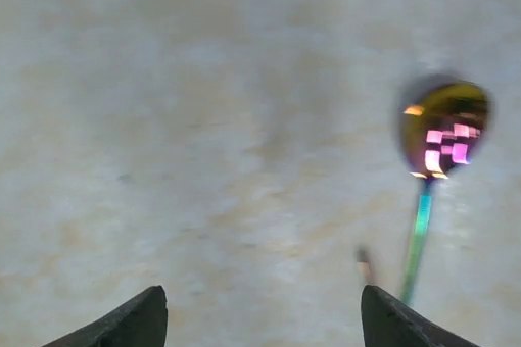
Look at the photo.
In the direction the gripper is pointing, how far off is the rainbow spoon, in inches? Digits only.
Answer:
3.5
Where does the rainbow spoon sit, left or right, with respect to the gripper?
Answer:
right
